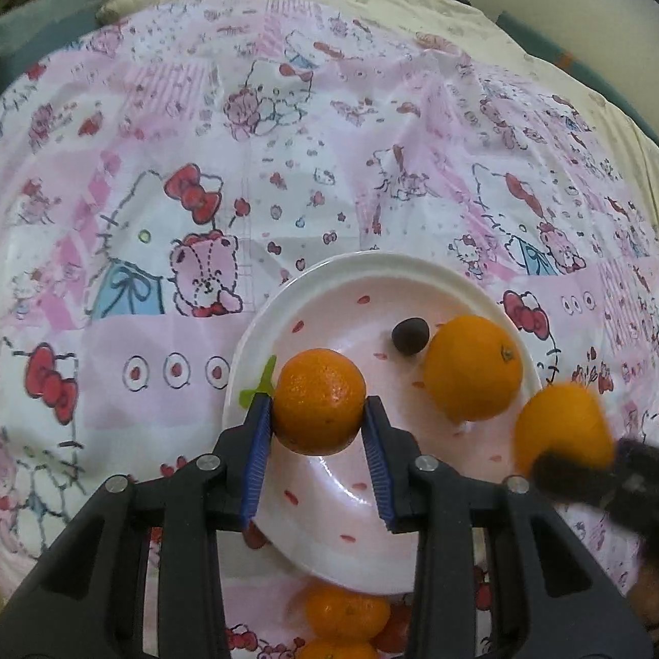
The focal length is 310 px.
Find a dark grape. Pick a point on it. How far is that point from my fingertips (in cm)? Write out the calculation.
Where the fingertips would meet: pixel (315, 406), depth ≈ 13.1 cm
Dark grape: pixel (410, 334), depth ≈ 17.9 cm
Ahead = object depth - fingertip depth = 17.9 - 13.1 = 4.8 cm
Right of the fingertips ≈ 5.6 cm
Down from the fingertips ≈ -3.0 cm
Straight-line distance = √(ahead² + right² + down²) = √(4.8² + 5.6² + (-3.0)²) = 8.0 cm
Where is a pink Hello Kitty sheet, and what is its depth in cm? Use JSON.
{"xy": [151, 212], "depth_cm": 18.2}
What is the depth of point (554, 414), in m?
0.10
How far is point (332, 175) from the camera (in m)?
0.21
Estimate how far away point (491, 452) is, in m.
0.17
